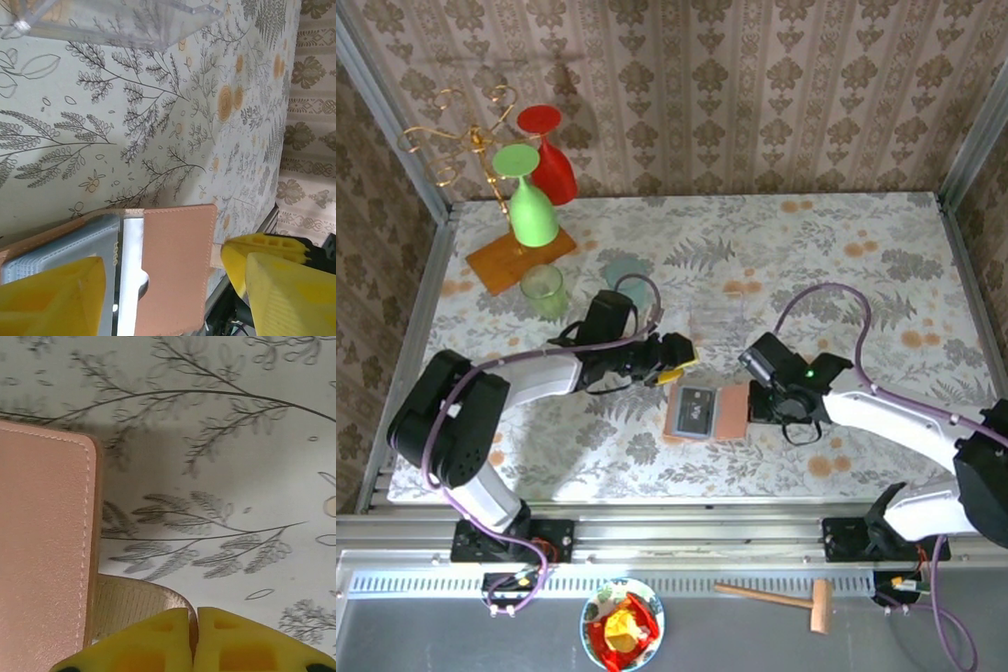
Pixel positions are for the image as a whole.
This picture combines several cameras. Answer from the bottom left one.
> Tell me the distance from the camera to the surface at (x=184, y=372).
approx. 0.127 metres
> Along the viewing direction, how far away is the surface at (x=151, y=340)?
approx. 0.127 metres
> How far into the scene is the surface at (x=186, y=456), counting from the camera?
approx. 0.133 metres
> How long would a straight line from the surface at (x=204, y=381) to the surface at (x=184, y=372) be?
approx. 0.008 metres
> Tell me how far into the scene the surface at (x=253, y=545) sits, measured from the camera.
approx. 0.134 metres
